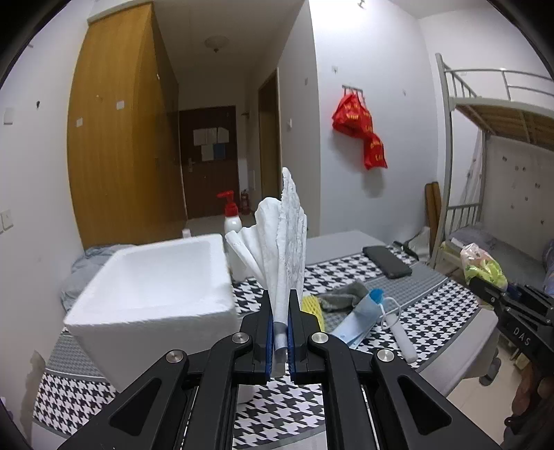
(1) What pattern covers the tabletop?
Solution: Small black and white speckles or checks
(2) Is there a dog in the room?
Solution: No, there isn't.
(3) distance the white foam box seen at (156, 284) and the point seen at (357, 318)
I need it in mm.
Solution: 332
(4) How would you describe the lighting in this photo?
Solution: The room is brightly and fairly evenly lit.
